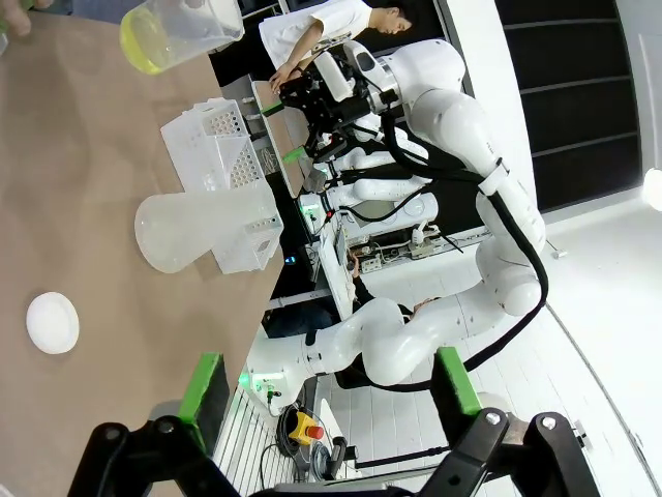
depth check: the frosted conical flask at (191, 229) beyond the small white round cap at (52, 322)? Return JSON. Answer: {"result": true}
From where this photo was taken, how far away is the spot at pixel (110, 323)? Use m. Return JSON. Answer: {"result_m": 0.332}
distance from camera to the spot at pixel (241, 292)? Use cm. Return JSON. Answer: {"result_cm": 67.9}
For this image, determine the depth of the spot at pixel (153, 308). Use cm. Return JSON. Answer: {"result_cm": 41.3}
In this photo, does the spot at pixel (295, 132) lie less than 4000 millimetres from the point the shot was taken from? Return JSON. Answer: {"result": true}
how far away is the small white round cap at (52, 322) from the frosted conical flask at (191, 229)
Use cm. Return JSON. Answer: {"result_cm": 19.8}
